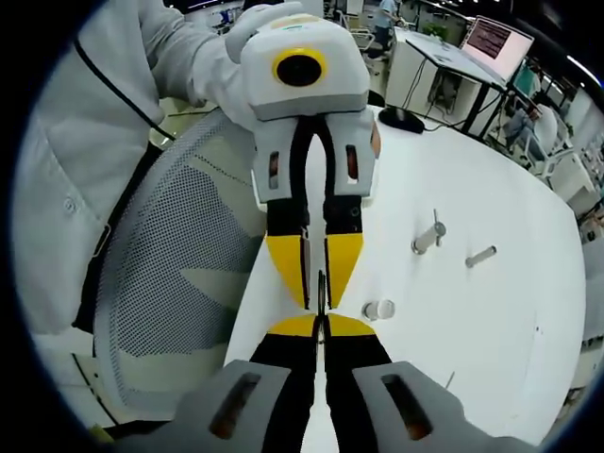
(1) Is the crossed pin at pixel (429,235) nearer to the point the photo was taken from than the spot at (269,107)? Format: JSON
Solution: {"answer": false}
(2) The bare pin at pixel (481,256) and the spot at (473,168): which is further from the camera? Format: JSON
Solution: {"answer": "spot at (473,168)"}
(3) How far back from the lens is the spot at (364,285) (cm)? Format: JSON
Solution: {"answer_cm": 24.5}
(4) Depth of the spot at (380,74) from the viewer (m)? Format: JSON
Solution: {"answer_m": 2.090}
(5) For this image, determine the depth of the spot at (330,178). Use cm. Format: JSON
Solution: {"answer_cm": 11.8}
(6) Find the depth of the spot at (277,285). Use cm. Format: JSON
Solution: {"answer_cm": 24.9}
